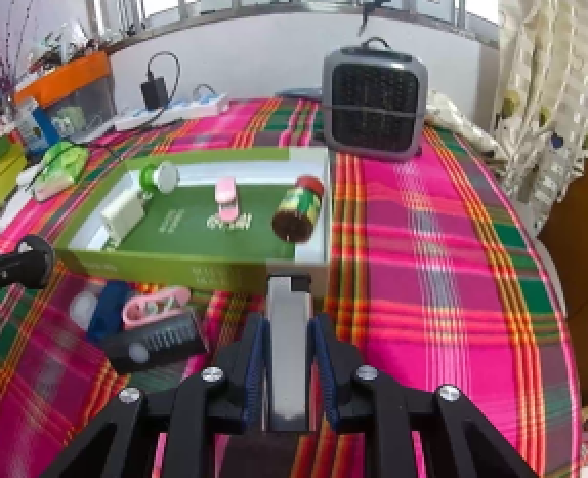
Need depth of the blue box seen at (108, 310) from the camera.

0.155 m

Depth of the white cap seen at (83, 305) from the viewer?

0.153 m

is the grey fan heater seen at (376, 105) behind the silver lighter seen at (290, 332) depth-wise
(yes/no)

yes

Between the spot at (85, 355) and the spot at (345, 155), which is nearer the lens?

the spot at (85, 355)

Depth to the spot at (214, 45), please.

0.522 m

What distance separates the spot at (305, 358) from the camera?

0.106 m

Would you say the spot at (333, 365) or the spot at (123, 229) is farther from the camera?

the spot at (123, 229)

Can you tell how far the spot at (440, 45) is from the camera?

0.468 m

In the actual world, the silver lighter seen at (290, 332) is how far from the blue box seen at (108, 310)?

0.135 m

